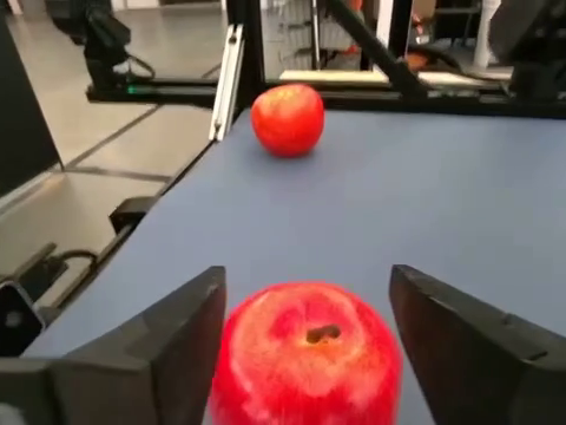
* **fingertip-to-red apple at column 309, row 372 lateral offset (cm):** 0.2 right
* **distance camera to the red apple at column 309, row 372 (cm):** 12.0
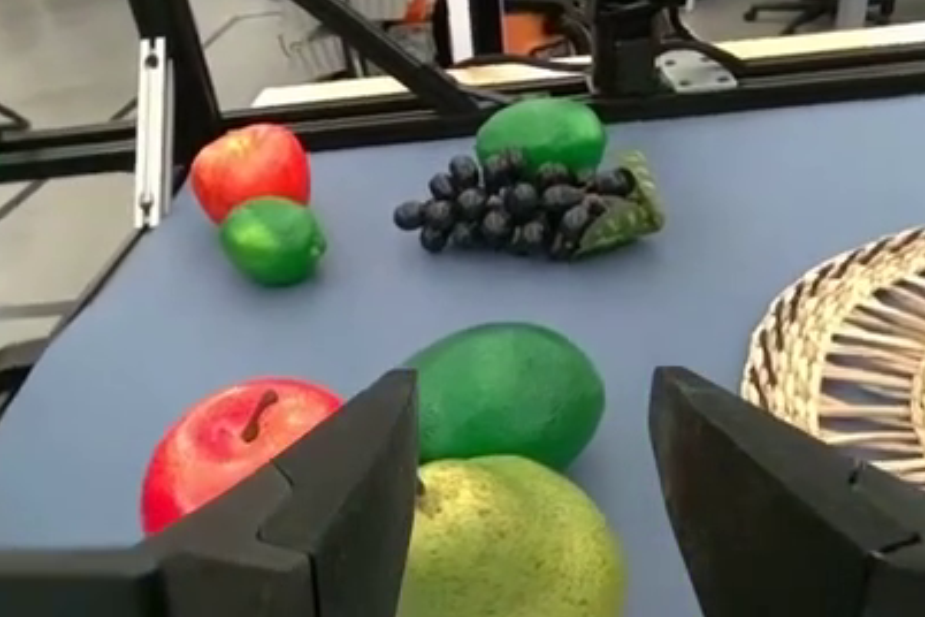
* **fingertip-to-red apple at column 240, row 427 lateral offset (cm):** 8.2 left
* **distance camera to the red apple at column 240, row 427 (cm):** 23.9
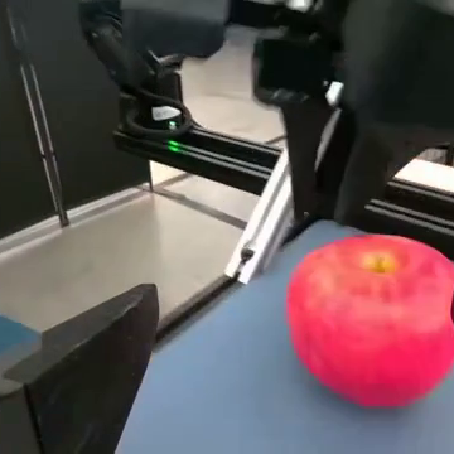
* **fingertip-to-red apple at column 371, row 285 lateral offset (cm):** 2.9 right
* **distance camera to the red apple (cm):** 15.2
